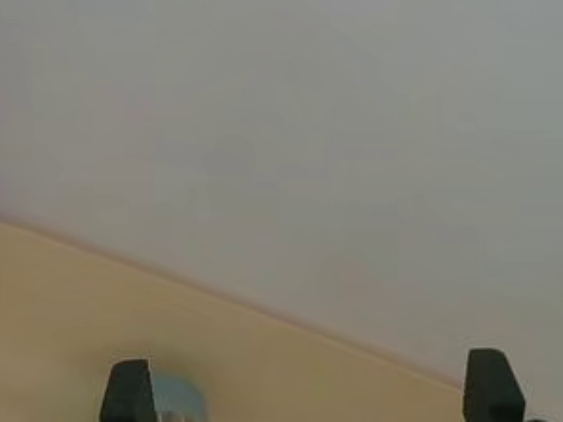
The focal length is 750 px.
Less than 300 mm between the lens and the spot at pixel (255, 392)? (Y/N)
N
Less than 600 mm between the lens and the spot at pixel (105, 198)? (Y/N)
Y
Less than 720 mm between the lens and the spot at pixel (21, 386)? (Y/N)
Y
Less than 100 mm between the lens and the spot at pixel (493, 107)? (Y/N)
N
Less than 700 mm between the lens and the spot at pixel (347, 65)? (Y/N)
Y
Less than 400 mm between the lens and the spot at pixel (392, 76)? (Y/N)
Y
